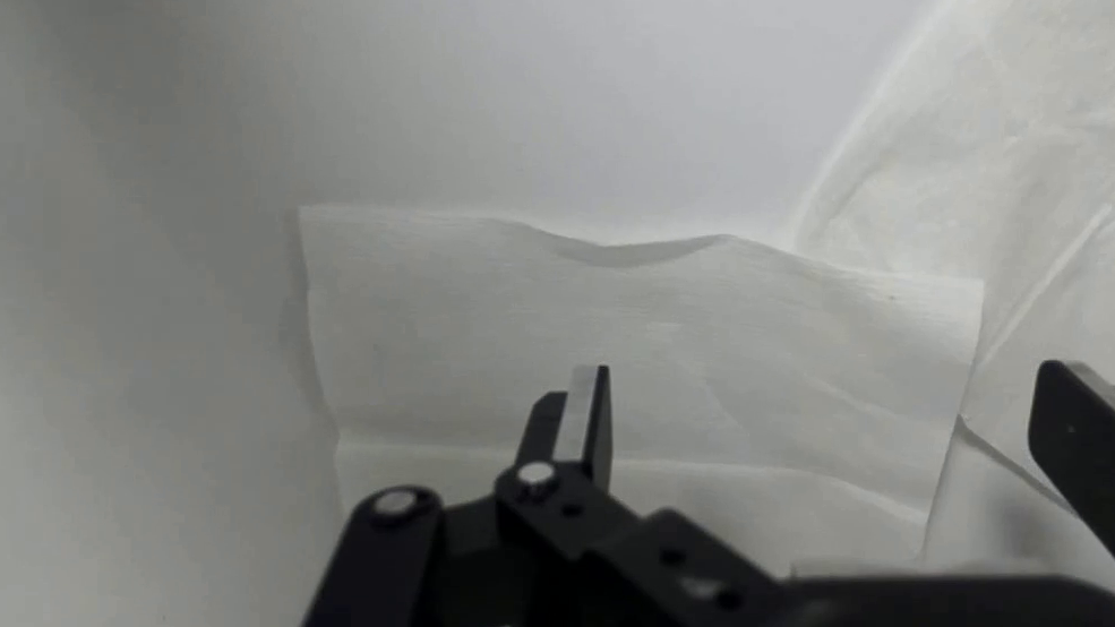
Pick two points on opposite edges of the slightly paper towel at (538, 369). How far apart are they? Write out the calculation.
Real span ≈ 20.4 cm
Edges: (311, 334), (949, 433)
Apparent span = √((949 - 311)² + (433 - 334)²) = 646 px
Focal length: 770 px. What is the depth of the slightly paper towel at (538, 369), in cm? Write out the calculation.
Depth = focal length · real span / apparent span = 770 · 20.4 / 646 = 24.3 cm
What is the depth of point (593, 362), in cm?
24.3
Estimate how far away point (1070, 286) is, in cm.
22.0
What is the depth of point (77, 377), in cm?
26.3
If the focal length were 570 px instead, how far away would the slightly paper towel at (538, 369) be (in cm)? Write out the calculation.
Depth = focal length · real span / apparent span = 570 · 20.4 / 646 = 18.0 cm
